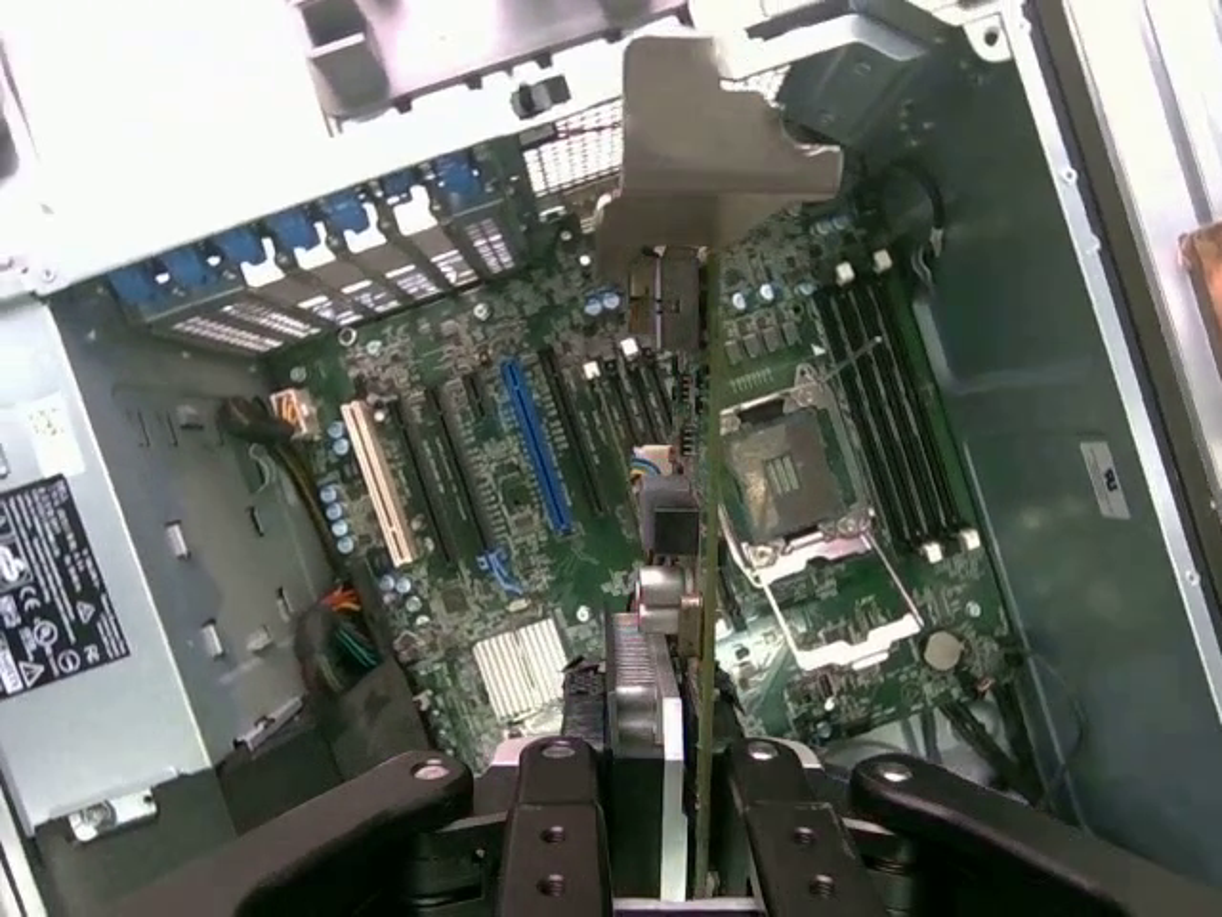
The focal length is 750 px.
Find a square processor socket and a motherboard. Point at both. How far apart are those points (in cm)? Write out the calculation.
Square processor socket: at (778, 457), depth ≈ 38.8 cm
Motherboard: at (485, 425), depth ≈ 38.8 cm
Offset across the image ≈ 15.1 cm
Depth offset = 38.8 - 38.8 = 0.0 cm
Total distance = √(offset across the image² + depth offset²) = √(15.1² + 0.0²) = 15.1 cm
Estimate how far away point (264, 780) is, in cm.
25.7
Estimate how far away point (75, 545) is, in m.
0.244
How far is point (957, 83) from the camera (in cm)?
27.5
